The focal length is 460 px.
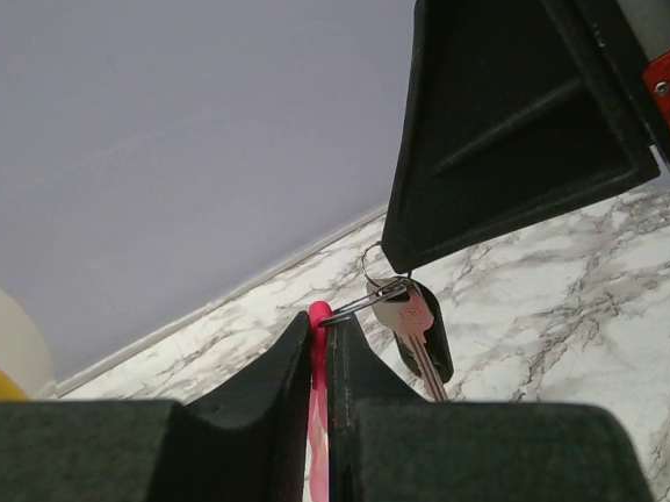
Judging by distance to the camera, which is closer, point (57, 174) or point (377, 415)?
point (377, 415)

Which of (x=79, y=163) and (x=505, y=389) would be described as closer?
(x=505, y=389)

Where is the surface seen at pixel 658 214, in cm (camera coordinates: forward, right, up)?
(52.1, 38.0, 4.3)

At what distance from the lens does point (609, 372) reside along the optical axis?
355 mm

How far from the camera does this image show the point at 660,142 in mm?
82

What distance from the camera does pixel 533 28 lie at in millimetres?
98

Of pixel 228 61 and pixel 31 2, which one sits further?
pixel 228 61

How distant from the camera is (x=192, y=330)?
1.977 ft

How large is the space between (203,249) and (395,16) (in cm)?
46.3

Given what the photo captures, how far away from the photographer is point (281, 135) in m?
0.667

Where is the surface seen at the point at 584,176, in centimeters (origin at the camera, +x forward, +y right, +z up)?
(10.3, 5.7, 1.7)

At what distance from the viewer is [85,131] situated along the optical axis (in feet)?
1.771

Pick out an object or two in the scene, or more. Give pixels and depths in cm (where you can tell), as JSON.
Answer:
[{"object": "silver split ring", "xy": [364, 263]}, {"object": "silver key", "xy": [417, 330], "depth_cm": 16.0}]

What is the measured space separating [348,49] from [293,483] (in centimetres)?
70.7

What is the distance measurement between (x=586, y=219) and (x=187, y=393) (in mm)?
517

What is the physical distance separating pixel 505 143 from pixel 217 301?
58.9 centimetres

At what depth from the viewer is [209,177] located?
2.060 ft

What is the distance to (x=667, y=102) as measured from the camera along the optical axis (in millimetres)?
77
